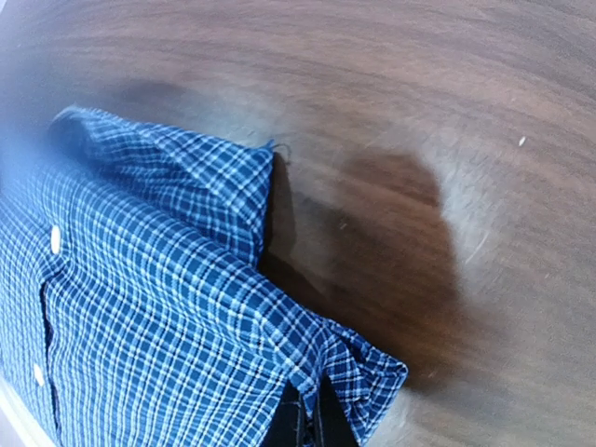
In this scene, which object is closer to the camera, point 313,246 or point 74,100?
point 313,246

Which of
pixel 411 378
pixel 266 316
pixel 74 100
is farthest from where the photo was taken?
pixel 74 100

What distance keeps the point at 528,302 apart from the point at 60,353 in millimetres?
225

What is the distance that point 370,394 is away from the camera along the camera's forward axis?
9.5 centimetres

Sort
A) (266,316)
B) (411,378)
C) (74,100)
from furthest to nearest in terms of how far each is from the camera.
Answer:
(74,100), (411,378), (266,316)

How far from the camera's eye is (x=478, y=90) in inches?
3.74

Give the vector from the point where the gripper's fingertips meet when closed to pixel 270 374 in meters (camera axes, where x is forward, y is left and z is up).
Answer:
(0.011, 0.013, 0.000)

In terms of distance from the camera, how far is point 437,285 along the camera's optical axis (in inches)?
4.01

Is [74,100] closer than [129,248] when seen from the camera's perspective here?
No

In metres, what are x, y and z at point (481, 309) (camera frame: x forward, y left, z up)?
(0.096, -0.063, -0.031)

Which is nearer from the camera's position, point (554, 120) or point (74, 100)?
point (554, 120)

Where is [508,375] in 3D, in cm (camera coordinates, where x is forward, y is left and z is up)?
(9.2, -7.8, -5.8)

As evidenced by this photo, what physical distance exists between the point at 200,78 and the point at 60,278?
0.399 feet

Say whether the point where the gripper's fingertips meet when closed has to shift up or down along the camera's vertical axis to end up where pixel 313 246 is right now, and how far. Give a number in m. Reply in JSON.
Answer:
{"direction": "up", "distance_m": 0.045}

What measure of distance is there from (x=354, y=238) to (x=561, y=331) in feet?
0.294

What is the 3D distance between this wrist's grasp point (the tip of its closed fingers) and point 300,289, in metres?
0.039

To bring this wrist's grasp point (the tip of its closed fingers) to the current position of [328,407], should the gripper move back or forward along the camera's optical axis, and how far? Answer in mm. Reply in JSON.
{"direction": "back", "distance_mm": 21}

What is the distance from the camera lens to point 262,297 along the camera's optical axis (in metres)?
0.087

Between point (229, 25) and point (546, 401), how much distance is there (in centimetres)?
21.5

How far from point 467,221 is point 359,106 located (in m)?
0.056

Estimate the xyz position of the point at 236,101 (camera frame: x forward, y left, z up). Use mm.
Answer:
(126, 28, 51)

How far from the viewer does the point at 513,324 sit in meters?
0.092

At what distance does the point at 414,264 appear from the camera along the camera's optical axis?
0.104m

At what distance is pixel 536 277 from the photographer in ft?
0.294

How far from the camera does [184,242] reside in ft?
0.309

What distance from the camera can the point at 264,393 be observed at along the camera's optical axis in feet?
0.341

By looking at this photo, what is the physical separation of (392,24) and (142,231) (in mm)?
119
